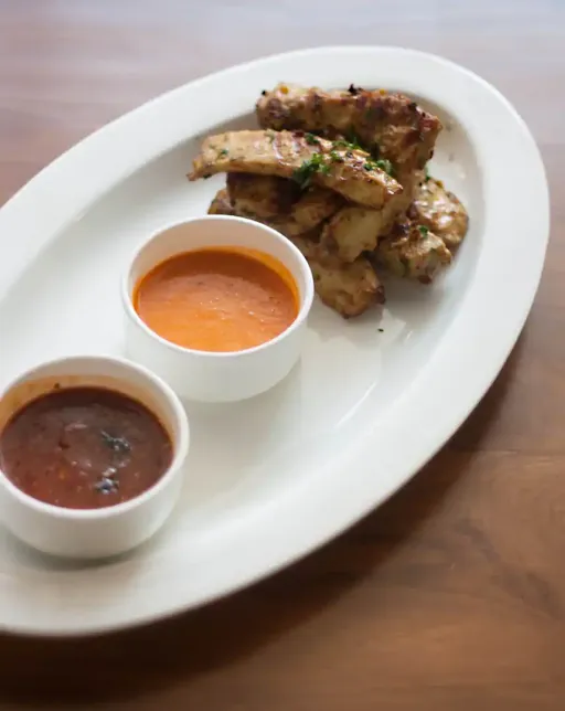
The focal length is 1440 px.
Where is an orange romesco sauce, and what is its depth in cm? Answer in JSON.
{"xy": [217, 298], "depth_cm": 54.3}
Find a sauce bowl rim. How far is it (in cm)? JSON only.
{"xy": [220, 353], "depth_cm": 50.6}
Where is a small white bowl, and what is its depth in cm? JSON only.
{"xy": [205, 363], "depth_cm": 50.6}
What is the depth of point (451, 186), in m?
0.615
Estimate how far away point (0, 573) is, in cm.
45.0
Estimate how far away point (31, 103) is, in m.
0.652
